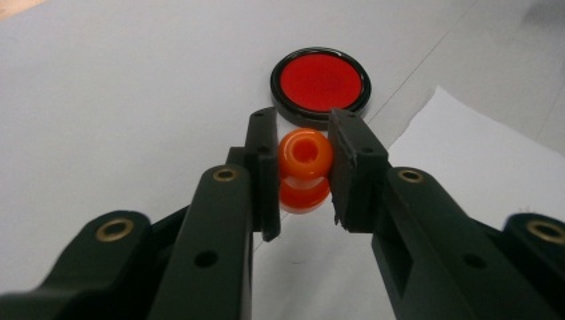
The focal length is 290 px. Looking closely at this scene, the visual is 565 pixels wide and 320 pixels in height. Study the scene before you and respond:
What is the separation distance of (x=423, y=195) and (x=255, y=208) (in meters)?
0.046

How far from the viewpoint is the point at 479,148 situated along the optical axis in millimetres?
186

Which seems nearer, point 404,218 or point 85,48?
point 404,218

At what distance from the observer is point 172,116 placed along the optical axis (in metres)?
0.194

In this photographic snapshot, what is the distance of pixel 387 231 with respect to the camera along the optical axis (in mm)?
81

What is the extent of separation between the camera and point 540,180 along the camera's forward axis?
0.175 m

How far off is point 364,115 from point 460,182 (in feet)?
0.235

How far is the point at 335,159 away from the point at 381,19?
207 mm

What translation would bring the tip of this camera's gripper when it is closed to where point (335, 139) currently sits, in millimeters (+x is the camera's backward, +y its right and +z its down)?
(5, 14, -3)

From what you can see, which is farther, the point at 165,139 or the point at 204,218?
the point at 165,139

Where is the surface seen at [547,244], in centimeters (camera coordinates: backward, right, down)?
(-5.9, 5.4, 1.7)

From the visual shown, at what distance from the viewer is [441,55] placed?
0.758ft

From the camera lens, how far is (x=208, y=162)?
6.96 inches

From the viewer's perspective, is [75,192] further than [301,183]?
Yes

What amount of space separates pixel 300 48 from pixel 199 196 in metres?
0.193

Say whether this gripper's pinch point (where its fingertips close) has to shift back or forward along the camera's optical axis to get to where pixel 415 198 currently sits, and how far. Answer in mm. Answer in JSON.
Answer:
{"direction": "back", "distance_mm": 38}

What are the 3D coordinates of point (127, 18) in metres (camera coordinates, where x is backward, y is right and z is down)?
(-0.248, -0.134, -0.123)

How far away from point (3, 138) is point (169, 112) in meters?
0.103

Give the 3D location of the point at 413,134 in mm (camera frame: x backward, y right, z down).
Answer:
(-190, 86, -17)

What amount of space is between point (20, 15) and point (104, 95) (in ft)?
0.434

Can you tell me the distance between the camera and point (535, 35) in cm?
24.5

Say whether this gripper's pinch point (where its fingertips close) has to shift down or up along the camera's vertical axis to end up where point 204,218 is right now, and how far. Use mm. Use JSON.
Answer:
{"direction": "down", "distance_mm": 17}

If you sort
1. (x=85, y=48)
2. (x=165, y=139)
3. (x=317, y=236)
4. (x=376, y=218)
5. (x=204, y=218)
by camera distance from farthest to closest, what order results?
(x=85, y=48), (x=165, y=139), (x=317, y=236), (x=376, y=218), (x=204, y=218)

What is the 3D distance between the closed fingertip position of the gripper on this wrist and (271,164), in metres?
0.027

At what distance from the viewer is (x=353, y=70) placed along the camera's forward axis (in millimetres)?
204

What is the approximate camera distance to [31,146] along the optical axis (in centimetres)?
18.0

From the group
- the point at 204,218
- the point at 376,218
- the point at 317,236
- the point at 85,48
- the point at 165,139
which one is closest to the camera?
the point at 204,218
